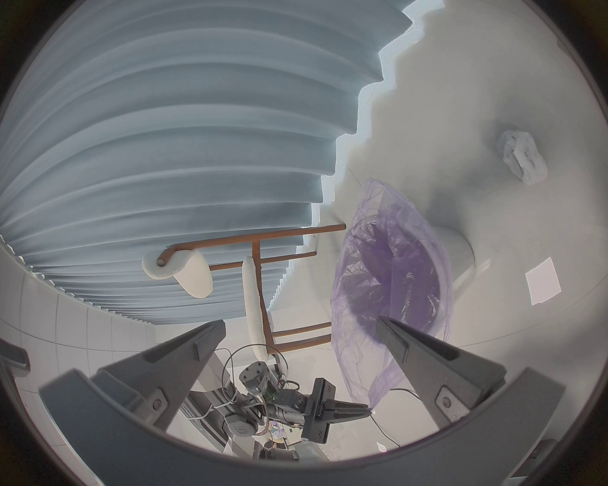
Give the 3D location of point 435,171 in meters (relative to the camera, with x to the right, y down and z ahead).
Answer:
(0.330, -0.179, 0.321)

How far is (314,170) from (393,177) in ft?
1.03

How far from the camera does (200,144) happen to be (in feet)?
1.49

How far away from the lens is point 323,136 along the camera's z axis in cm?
59.0

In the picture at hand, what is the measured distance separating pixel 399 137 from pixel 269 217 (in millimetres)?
692

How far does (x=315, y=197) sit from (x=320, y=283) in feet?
1.67

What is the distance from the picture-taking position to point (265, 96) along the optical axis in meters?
0.37

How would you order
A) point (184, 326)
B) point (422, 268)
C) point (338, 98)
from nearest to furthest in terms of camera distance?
1. point (422, 268)
2. point (338, 98)
3. point (184, 326)

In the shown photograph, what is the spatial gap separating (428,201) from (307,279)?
3.081 feet

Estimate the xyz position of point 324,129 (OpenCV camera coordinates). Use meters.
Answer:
(0.080, -0.420, 0.530)

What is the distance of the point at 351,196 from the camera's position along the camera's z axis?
64.7 cm

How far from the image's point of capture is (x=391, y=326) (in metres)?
0.07

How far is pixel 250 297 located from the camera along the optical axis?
476 millimetres

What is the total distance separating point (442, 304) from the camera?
15.2 cm

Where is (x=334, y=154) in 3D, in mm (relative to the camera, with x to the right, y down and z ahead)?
(133, -379, 644)

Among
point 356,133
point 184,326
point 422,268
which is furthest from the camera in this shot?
point 184,326

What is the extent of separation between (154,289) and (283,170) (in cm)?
174.9

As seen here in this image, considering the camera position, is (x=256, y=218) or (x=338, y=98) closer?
(x=338, y=98)

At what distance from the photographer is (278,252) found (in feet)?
3.87

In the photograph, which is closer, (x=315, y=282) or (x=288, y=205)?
(x=288, y=205)

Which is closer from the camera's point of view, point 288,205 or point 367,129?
point 367,129

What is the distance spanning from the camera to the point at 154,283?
1193 mm

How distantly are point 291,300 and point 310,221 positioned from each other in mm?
996
